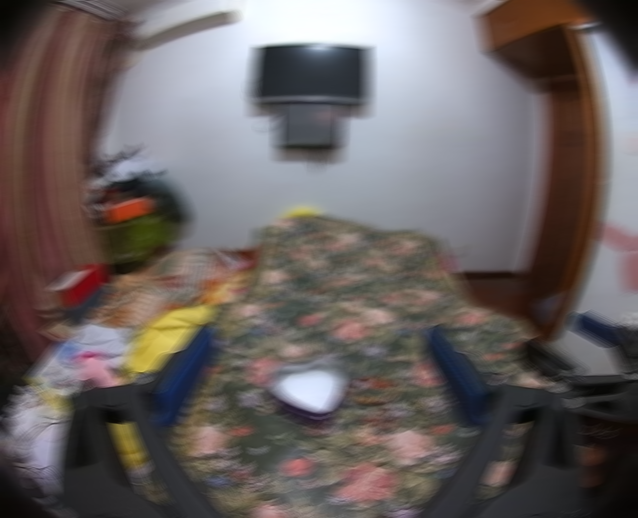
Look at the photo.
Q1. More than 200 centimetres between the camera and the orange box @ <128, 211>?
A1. no

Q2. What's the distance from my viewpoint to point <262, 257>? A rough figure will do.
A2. 76 centimetres

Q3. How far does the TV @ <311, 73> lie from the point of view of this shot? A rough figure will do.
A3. 123 centimetres

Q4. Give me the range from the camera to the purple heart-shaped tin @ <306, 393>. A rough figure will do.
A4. 28 centimetres

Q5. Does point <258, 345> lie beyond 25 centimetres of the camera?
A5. yes

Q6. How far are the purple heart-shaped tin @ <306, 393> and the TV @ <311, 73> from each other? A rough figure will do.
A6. 163 centimetres

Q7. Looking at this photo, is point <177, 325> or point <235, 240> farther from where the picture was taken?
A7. point <235, 240>

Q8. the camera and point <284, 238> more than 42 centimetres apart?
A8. yes

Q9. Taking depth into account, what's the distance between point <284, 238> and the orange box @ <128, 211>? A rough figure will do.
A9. 109 centimetres

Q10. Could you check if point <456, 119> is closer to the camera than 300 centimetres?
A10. yes

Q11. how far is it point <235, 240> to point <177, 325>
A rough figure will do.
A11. 131 centimetres

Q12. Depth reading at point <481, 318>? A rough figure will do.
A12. 41 centimetres

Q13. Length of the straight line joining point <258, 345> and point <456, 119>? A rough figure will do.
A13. 188 centimetres

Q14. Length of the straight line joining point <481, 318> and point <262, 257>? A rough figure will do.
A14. 63 centimetres

